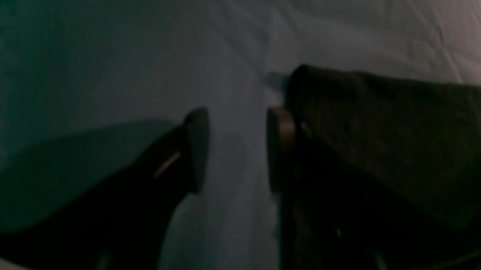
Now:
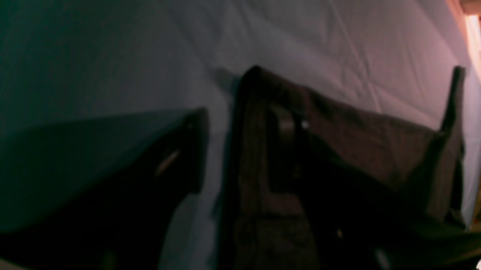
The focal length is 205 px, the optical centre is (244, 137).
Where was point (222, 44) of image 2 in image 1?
[270, 49]
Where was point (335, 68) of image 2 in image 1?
[398, 43]
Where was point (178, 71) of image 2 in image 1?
[235, 82]
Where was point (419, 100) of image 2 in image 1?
out of view
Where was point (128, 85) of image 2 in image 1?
[199, 101]
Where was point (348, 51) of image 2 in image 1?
[415, 19]
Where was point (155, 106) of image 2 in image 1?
[220, 114]
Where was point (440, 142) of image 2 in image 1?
out of view
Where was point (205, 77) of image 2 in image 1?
[258, 82]
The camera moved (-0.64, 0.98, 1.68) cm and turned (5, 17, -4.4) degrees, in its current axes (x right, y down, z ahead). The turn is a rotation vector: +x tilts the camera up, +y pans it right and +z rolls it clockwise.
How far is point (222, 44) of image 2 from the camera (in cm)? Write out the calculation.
Same point in image 1: (270, 49)
Lens distortion: small
Without the rotation = (270, 49) rotated by (-5, -17, 4.4) degrees = (215, 69)
Disparity in y = 69 − 44 = 25 px
Pixels from centre = 69 − 137 = -68 px
Depth = (focal length × move down − pixels from centre × move ahead) / disparity = (205 × 0.98 − (-68) × 1.68) / 25 = (200.9 − (-114.24)) / 25 = 315.14 / 25 = 12.6 cm
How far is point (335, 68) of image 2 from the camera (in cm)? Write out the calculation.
Same point in image 1: (398, 43)
Lens distortion: small
Without the rotation = (398, 43) rotated by (-5, -17, 4.4) degrees = (320, 84)
Disparity in y = 84 − 68 = 16 px
Pixels from centre = 84 − 137 = -53 px
Depth = (focal length × move down − pixels from centre × move ahead) / disparity = (205 × 0.98 − (-53) × 1.68) / 16 = (200.9 − (-89.04)) / 16 = 289.94 / 16 = 18.1 cm
